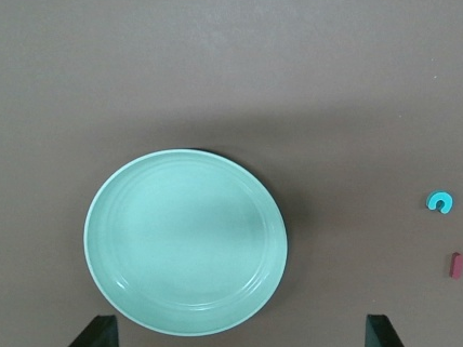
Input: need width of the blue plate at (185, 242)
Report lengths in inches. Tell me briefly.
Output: Maybe 7.7 inches.
